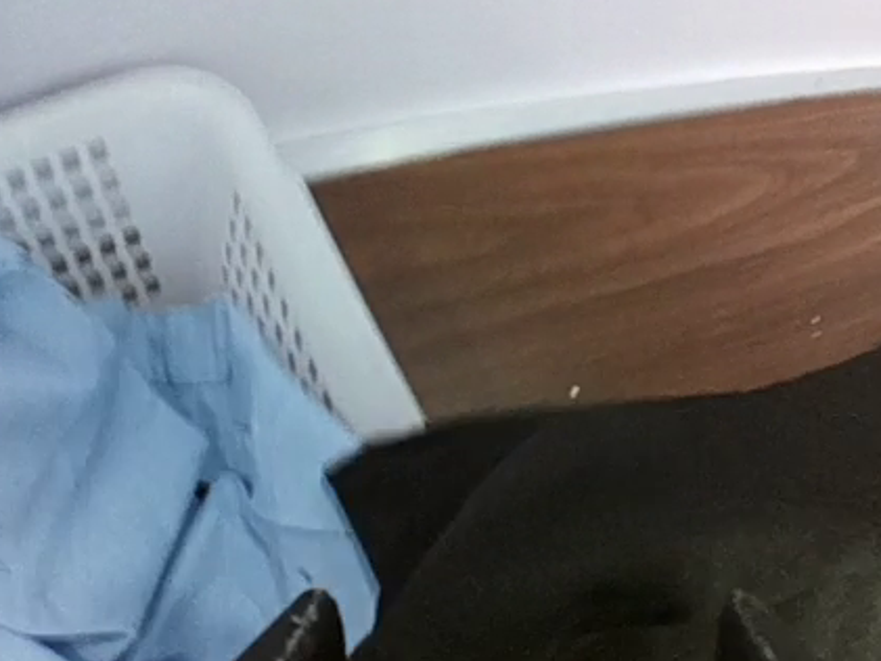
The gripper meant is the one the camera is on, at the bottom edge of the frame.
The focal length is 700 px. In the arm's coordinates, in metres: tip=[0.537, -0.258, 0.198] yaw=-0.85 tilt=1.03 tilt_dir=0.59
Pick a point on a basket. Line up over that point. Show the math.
Basket: at (273, 218)
Where the gripper would land: (501, 639)
Gap right in the picture ≈ -0.063 m
Gap up in the picture ≈ 0.113 m
Picture right, in the arm's axes = (cos(yaw), sin(yaw)) = (cos(-0.85), sin(-0.85)) = (0.660, -0.751)
Picture up, in the arm's axes = (-sin(yaw), cos(yaw)) = (0.751, 0.660)
Move = gap right × picture right + gap up × picture up = -0.063 × (0.660, -0.751) + 0.113 × (0.751, 0.660) = (0.043, 0.122) m
Goal = tip + move = (0.537, -0.258) + (0.043, 0.122) = (0.580, -0.136) m
Length of the move = √(0.043² + 0.122²) = 0.129 m
Lined up to begin with (within 0.02 m)? 0.129 ≥ 0.02, so no
